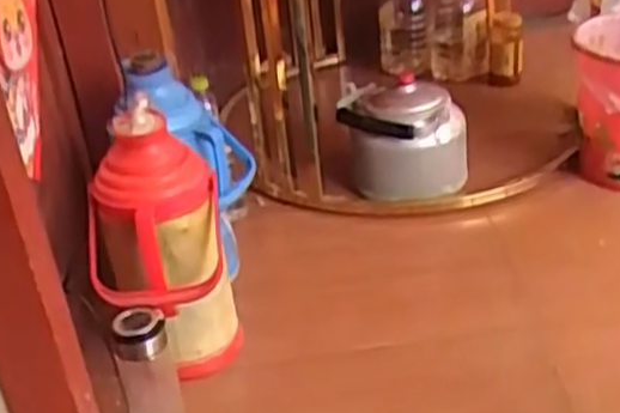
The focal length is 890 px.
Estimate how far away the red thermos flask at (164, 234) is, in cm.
117.8
